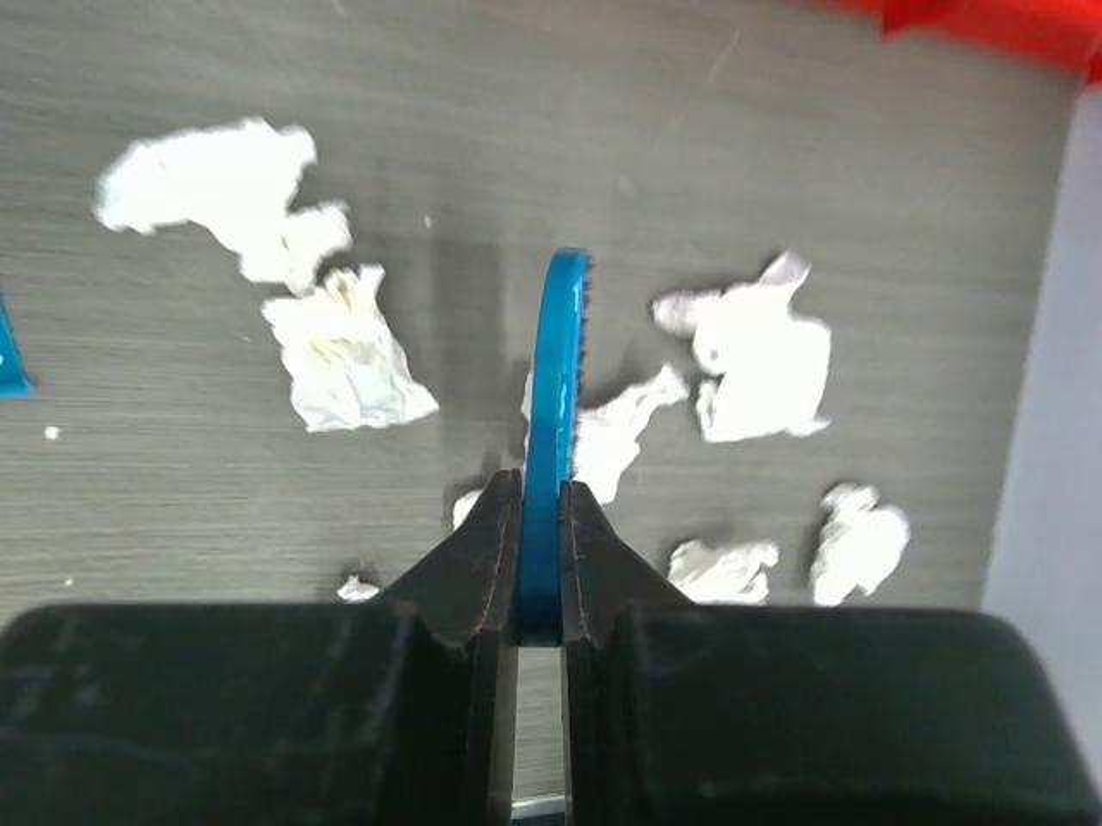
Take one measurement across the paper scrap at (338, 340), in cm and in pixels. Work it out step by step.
True span ≈ 6.5 cm
Opposite edges: (317, 288), (374, 428)
Span in pixels = √((374 − 317)² + (428 − 288)²) = 151 px
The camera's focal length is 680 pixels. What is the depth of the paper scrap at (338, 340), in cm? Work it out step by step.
Depth = focal length × true span / span in pixels = 680 × 6.5 / 151 = 29.3 cm
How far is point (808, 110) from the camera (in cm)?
33.7
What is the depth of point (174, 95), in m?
0.257
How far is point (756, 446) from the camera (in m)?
0.361
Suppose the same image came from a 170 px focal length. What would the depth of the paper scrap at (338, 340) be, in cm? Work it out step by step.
Depth = focal length × true span / span in pixels = 170 × 6.5 / 151 = 7.3 cm
